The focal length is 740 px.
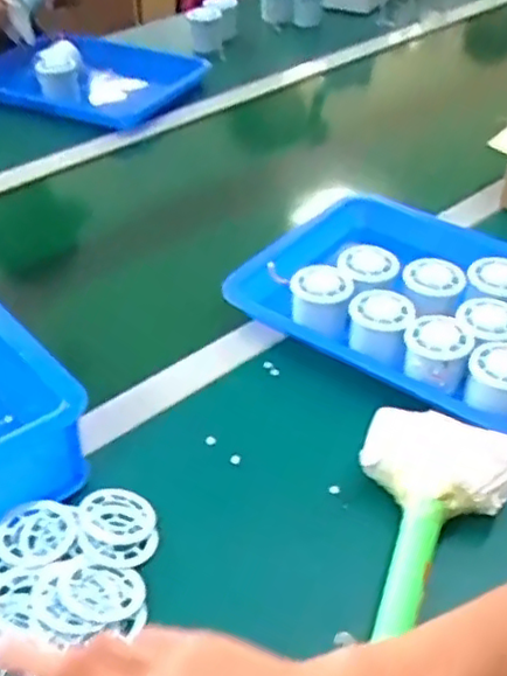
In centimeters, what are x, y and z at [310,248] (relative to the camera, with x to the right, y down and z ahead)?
(6.3, -9.9, 84.4)

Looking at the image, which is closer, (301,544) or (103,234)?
(301,544)

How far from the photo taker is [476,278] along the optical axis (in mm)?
709

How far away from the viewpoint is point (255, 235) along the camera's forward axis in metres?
1.560

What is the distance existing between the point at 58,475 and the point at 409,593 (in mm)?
276

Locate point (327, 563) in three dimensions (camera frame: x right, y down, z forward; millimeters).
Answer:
(58, 177, 561)

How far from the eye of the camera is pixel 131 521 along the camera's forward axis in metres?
0.546

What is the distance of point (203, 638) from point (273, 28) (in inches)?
46.79

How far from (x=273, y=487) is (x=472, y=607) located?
0.789 feet

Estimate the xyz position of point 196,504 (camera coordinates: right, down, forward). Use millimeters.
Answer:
(-46, 137, 591)

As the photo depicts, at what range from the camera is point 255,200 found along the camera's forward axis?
62.51 inches

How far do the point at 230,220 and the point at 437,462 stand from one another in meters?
1.044

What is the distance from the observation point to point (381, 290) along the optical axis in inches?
26.88

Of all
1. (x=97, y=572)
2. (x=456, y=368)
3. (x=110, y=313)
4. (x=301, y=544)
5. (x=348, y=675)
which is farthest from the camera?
(x=110, y=313)

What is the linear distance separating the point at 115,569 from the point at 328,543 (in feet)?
0.551

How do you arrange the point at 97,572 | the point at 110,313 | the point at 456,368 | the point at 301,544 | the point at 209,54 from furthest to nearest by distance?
1. the point at 110,313
2. the point at 209,54
3. the point at 456,368
4. the point at 301,544
5. the point at 97,572

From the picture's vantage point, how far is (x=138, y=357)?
145.8 centimetres

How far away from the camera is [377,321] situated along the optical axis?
661 mm

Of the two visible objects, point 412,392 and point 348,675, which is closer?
point 348,675

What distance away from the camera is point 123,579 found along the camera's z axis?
0.506 m

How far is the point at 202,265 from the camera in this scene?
1.468m

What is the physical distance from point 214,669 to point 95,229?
1123 millimetres

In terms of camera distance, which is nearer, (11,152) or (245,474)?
(245,474)
